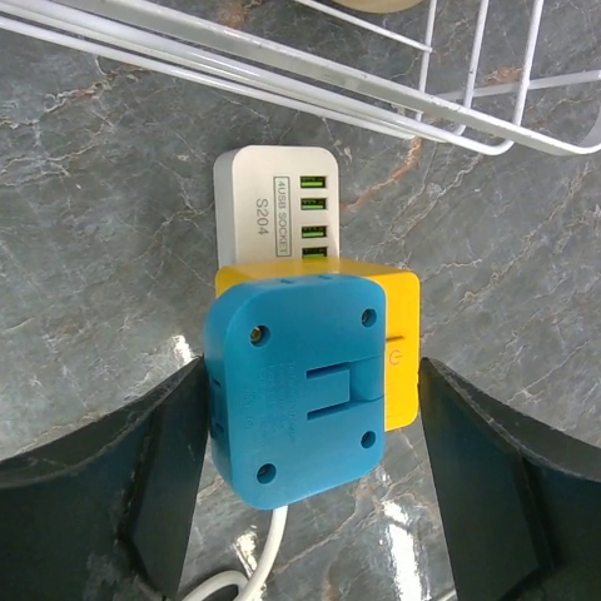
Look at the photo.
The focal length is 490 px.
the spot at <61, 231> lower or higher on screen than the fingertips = higher
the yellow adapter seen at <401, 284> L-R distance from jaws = 3.0 centimetres right
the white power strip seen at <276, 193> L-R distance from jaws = 1.6 centimetres left
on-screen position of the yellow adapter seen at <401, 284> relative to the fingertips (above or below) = above
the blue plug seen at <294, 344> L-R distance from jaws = 0.6 centimetres left
